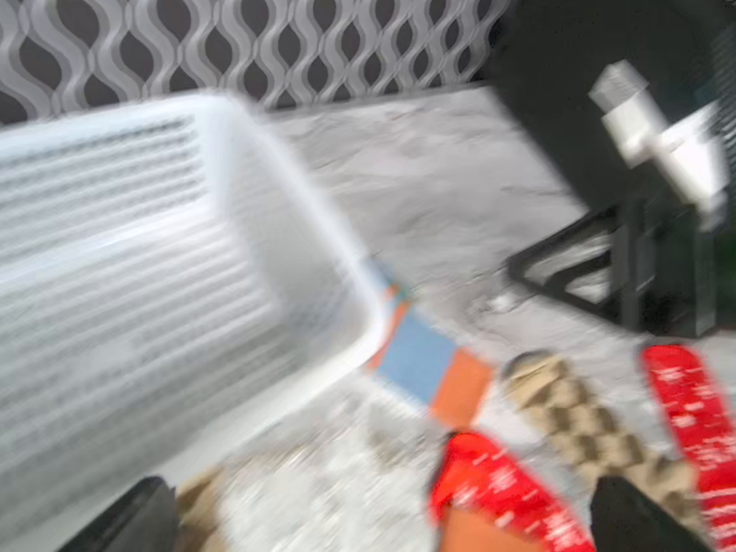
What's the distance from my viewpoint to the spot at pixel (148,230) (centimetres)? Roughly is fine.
42 cm from the camera.
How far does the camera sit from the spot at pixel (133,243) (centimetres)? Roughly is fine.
Maybe 41 cm.
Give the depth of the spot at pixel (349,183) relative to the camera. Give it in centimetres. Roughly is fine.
Looks like 50 cm.
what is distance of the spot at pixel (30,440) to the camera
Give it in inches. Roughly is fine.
It's about 12 in away.
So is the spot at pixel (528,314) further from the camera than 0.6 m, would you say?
No.
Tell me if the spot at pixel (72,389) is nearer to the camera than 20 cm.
No.
